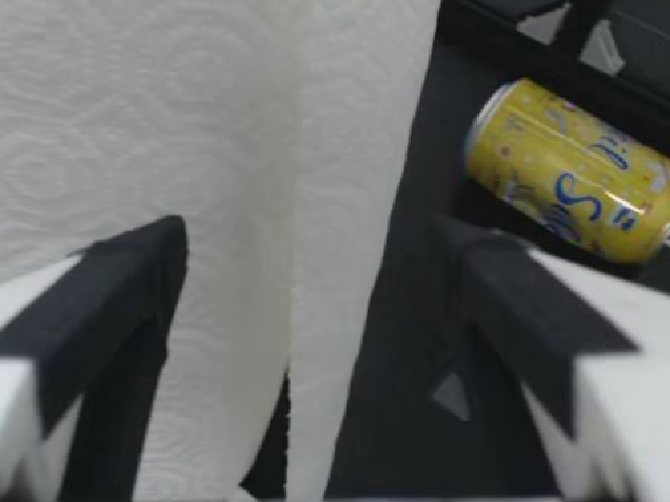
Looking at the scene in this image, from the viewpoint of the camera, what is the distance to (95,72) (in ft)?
0.619

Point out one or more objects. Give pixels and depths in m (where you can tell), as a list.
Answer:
- sheet [360,171]
- yellow can [580,171]: 0.457 m

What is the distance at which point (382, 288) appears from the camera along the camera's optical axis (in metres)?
0.427

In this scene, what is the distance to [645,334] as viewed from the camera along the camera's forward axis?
74 mm

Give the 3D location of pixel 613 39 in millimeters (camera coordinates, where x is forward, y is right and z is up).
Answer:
(616, 201, 153)

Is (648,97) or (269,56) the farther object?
(648,97)

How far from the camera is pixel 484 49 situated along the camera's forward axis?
62.7 centimetres

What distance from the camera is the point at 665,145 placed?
59.4 cm

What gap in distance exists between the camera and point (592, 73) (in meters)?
0.618

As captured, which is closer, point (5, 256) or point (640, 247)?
point (5, 256)

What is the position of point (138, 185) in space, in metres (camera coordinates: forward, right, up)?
(0.208, -0.048, 0.016)

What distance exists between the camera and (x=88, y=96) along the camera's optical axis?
19.3cm

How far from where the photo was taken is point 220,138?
0.200 meters

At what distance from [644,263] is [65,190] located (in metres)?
0.368

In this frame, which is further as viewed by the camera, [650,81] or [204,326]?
[650,81]

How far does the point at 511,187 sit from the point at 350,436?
0.190 metres

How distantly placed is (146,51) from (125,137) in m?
0.024

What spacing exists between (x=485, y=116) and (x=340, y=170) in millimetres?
294
